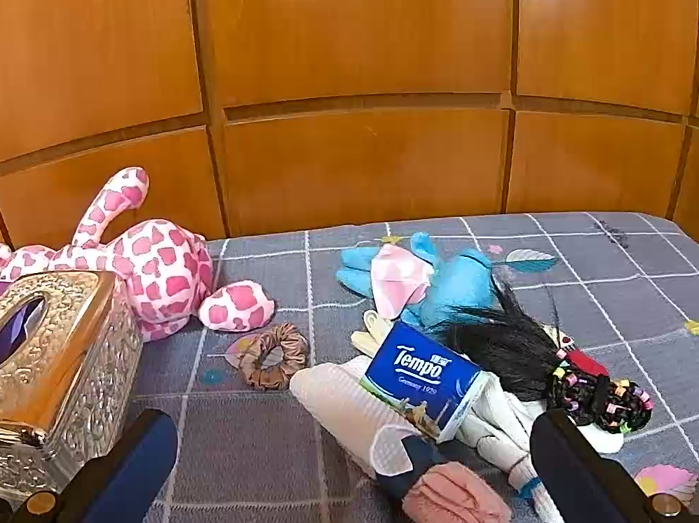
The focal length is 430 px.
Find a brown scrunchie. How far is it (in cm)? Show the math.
Position in the image: (273, 349)
Endpoints: (248, 384), (300, 332)
Size in pixels = sqrt((300 - 248)^2 + (384 - 332)^2) = 74 px
Physical size ≈ 6.2 cm
Distance = focal length * physical size / size in pixels = 430 * 6.2 / 74 = 36.0 cm
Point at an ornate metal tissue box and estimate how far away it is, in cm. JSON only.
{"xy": [40, 377], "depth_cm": 20.4}
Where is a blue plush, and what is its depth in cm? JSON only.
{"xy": [446, 279], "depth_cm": 36.6}
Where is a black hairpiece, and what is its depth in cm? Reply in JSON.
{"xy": [503, 349], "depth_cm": 30.2}
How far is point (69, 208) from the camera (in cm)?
52.0
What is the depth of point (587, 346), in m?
0.363
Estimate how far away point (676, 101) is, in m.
0.532
